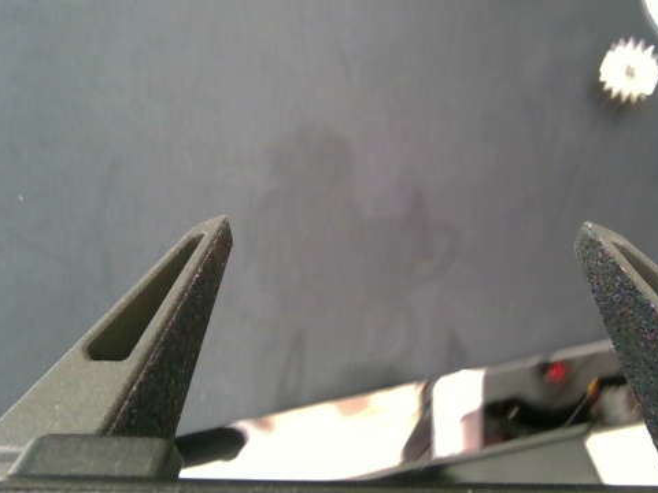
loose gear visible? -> Yes.
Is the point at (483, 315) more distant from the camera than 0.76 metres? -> No.
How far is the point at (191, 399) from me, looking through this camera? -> 0.309 metres.
